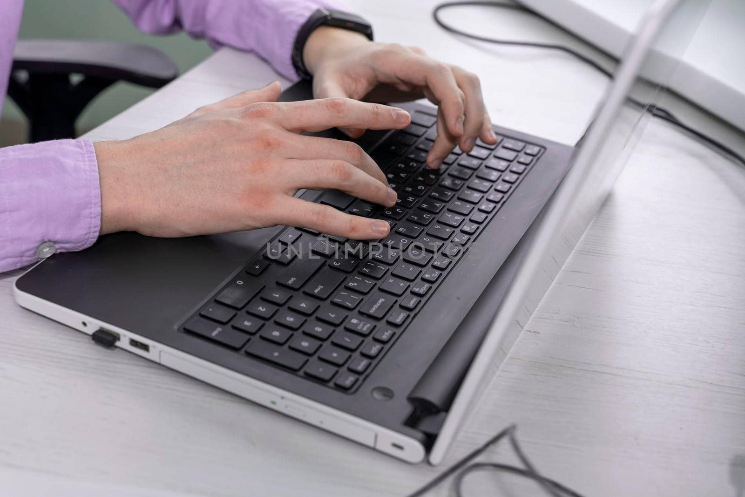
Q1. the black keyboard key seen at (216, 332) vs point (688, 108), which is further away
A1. point (688, 108)

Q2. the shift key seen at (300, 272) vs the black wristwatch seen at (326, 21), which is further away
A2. the black wristwatch

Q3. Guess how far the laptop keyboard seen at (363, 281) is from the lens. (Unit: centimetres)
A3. 66.7 cm

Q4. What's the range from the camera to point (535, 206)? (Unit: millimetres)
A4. 768 mm

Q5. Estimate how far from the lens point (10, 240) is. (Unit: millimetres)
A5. 678 mm

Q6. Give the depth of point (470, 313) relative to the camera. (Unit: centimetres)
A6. 65.5 cm

